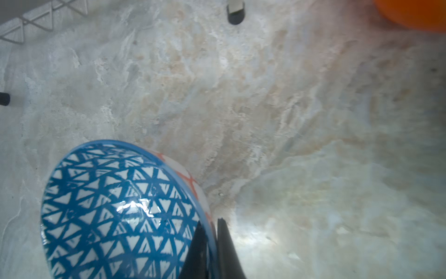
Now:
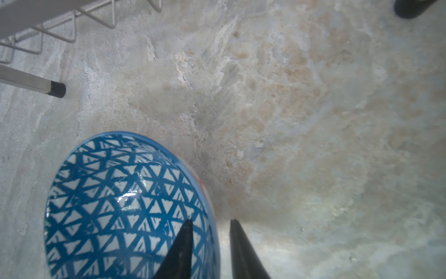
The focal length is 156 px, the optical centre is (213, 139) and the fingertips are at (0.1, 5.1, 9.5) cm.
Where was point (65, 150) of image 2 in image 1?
[13, 150]
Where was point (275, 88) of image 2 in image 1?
[163, 79]
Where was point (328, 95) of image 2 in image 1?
[195, 81]
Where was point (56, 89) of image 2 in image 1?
[1, 98]
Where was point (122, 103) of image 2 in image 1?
[56, 104]
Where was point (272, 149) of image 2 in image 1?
[165, 124]
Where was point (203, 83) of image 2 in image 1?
[115, 80]
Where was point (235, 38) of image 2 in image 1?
[134, 45]
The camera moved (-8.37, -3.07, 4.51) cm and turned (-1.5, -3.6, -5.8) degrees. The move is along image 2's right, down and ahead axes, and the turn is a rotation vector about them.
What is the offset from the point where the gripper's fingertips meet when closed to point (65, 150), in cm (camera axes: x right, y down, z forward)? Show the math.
Match in image 1: (13, 150)
Lens distortion: small
Corrected for the turn = (13, 150) rotated by (1.5, 3.6, 5.8) degrees = (37, 127)
Parallax in x = 37 - 65 = -28 px
Pixels from centre = 37 - 213 = -176 px
Depth = (focal length · move right - pixels from centre · move ahead) / parallax = (156 · (-8.37) - (-176) · 4.51) / (-28) = (-1305.72 - (-793.76)) / (-28) = -511.96 / (-28) = 18.3 cm
Right of the camera ≈ -17.3 cm
Down from the camera ≈ 1.1 cm
From the fingertips = (right, down, depth) - fingertips = (-17.3, 1.1, 18.3) - (0.1, 5.1, 9.5) = (-17.4, -4.0, 8.8) cm
Would the fingertips close on that exact spot? no
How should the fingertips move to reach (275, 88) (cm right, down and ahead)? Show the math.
Match in image 1: (163, 79)
Lens distortion: small
Corrected for the turn = (163, 79) rotated by (1.5, 3.6, 5.8) degrees = (180, 71)
Parallax in x = 180 - 275 = -95 px
Pixels from centre = 180 - 213 = -33 px
Depth = (focal length · move right - pixels from centre · move ahead) / parallax = (156 · (-8.37) - (-33) · 4.51) / (-95) = (-1305.72 - (-148.83)) / (-95) = -1156.89 / (-95) = 12.2 cm
Right of the camera ≈ 4.9 cm
Down from the camera ≈ -3.7 cm
From the fingertips = (right, down, depth) - fingertips = (4.9, -3.7, 12.2) - (0.1, 5.1, 9.5) = (4.8, -8.8, 2.7) cm
Would the fingertips close on that exact spot? no
